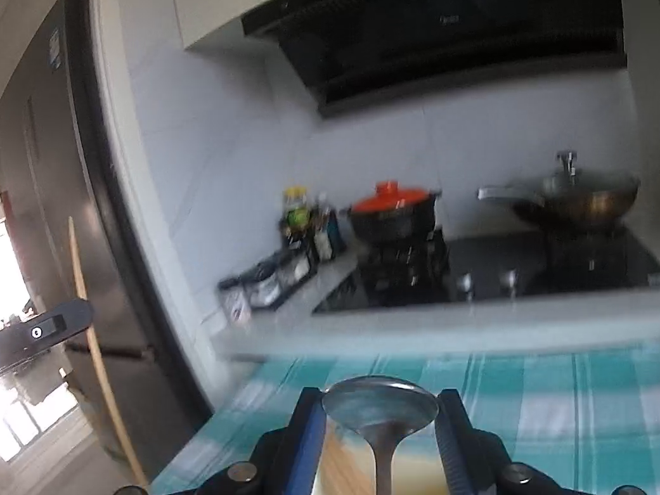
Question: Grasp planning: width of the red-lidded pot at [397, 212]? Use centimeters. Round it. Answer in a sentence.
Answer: The width of the red-lidded pot at [397, 212] is 20 centimeters.

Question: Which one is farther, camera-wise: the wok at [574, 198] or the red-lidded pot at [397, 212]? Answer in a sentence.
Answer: Seen from the camera, of the wok at [574, 198] and the red-lidded pot at [397, 212] the further one is the red-lidded pot.

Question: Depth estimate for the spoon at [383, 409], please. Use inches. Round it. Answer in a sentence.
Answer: In camera coordinates, the spoon at [383, 409] has a depth of 5 inches.

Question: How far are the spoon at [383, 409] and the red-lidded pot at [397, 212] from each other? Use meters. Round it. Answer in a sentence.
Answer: The distance separating the spoon at [383, 409] and the red-lidded pot at [397, 212] is roughly 0.76 meters.

